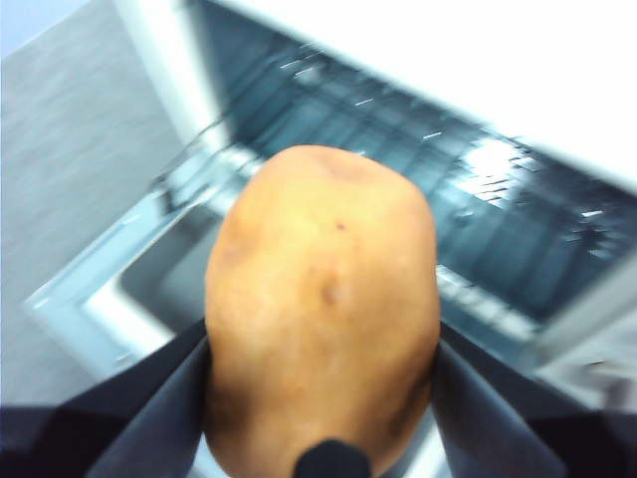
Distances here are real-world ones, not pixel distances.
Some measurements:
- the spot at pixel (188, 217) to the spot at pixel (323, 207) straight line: 29.8 cm
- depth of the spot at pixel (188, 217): 37.2 cm
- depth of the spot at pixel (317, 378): 8.6 cm
